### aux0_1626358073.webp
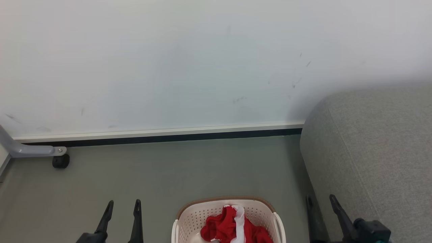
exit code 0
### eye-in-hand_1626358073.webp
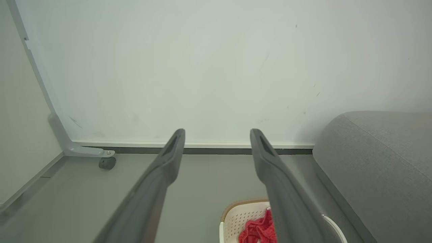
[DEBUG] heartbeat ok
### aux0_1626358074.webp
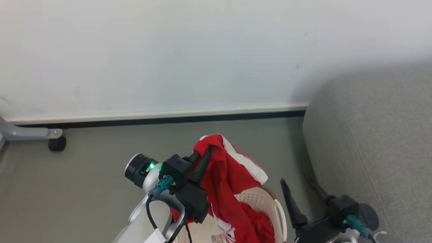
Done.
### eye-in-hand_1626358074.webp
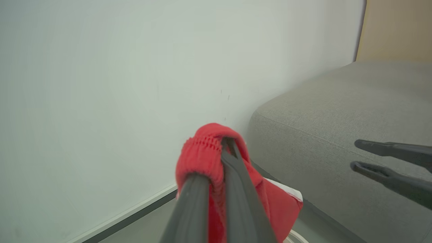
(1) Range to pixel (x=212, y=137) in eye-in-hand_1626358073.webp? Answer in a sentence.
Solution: The z-distance from the camera to pixel (x=212, y=137) in eye-in-hand_1626358073.webp is 772 millimetres.
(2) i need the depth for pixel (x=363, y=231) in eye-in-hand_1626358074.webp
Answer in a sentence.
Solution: The camera sees pixel (x=363, y=231) in eye-in-hand_1626358074.webp at a depth of 390 millimetres.
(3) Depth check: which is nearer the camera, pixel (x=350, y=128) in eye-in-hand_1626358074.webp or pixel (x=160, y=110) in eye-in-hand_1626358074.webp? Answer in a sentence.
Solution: Looking at pixel (x=350, y=128) in eye-in-hand_1626358074.webp and pixel (x=160, y=110) in eye-in-hand_1626358074.webp, what sits nearer the lens is pixel (x=350, y=128) in eye-in-hand_1626358074.webp.
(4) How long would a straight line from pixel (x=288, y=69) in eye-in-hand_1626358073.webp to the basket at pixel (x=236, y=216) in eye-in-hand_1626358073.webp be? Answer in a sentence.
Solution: Between pixel (x=288, y=69) in eye-in-hand_1626358073.webp and the basket at pixel (x=236, y=216) in eye-in-hand_1626358073.webp, the distance is 569 millimetres.
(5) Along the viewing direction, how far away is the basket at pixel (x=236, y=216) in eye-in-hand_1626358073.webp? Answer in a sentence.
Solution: Looking through the camera, the basket at pixel (x=236, y=216) in eye-in-hand_1626358073.webp is about 486 millimetres away.
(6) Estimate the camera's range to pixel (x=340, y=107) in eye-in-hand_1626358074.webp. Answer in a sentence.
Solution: Pixel (x=340, y=107) in eye-in-hand_1626358074.webp has a depth from the camera of 508 millimetres.
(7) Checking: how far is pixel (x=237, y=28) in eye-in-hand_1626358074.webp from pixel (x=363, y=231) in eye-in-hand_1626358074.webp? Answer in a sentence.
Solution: The segment joining pixel (x=237, y=28) in eye-in-hand_1626358074.webp and pixel (x=363, y=231) in eye-in-hand_1626358074.webp has a length of 740 millimetres.
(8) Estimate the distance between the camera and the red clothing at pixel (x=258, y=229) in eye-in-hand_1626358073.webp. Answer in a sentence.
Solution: The distance between the lens and the red clothing at pixel (x=258, y=229) in eye-in-hand_1626358073.webp is 474 millimetres.
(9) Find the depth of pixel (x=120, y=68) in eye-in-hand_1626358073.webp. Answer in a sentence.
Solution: The camera sees pixel (x=120, y=68) in eye-in-hand_1626358073.webp at a depth of 586 millimetres.
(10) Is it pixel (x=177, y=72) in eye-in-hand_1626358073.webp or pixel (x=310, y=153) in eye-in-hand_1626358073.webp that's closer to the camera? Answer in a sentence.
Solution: Of pixel (x=177, y=72) in eye-in-hand_1626358073.webp and pixel (x=310, y=153) in eye-in-hand_1626358073.webp, the camera is closer to pixel (x=177, y=72) in eye-in-hand_1626358073.webp.
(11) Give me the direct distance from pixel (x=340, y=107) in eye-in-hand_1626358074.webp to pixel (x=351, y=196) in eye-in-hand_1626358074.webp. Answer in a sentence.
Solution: Measured in 3D, the distance from pixel (x=340, y=107) in eye-in-hand_1626358074.webp to pixel (x=351, y=196) in eye-in-hand_1626358074.webp is 269 millimetres.
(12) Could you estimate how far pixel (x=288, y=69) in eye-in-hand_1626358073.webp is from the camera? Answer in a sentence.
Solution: Measured from the camera, pixel (x=288, y=69) in eye-in-hand_1626358073.webp is 641 millimetres away.
